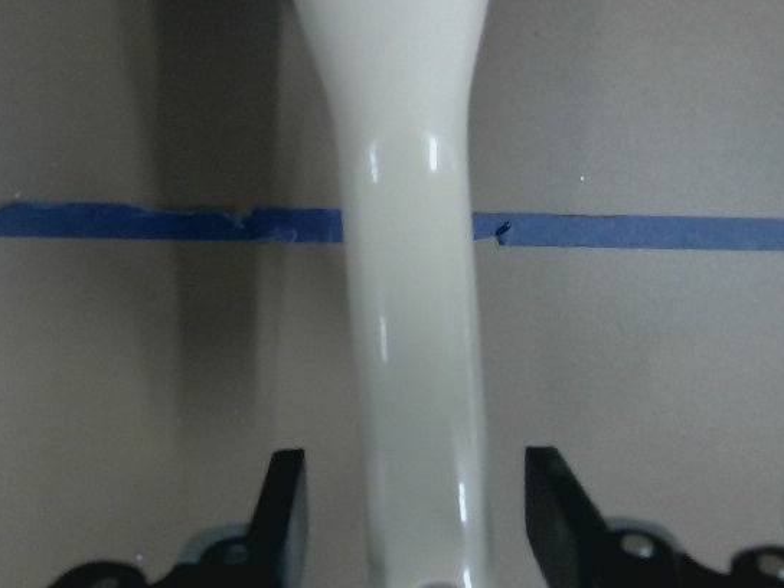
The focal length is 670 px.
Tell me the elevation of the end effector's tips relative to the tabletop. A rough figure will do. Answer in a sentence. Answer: The drop is 43 mm.
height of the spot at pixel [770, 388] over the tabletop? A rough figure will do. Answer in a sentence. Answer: Its height is 0 mm.
